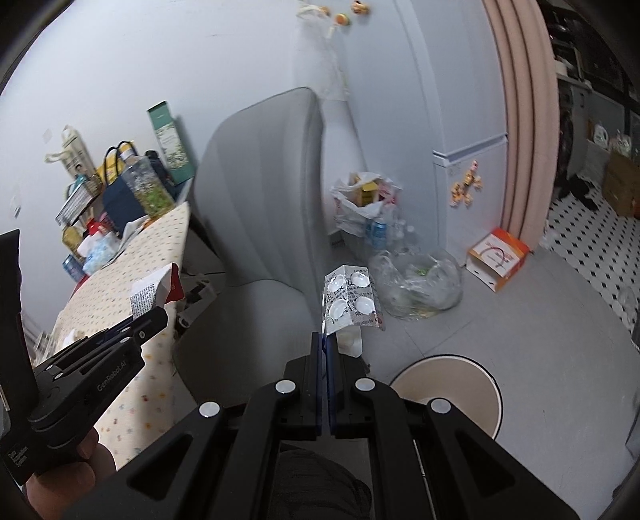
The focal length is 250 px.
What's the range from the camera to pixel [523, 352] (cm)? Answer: Somewhere near 65.5 centimetres.
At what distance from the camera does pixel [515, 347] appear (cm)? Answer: Close to 68.3 centimetres.
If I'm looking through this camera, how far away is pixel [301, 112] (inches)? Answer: Close to 12.1 inches.
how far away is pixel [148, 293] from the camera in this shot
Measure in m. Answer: 0.169 metres, roughly.
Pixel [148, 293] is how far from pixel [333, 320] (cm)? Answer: I get 15.9 centimetres.
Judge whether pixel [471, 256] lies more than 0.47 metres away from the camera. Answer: yes
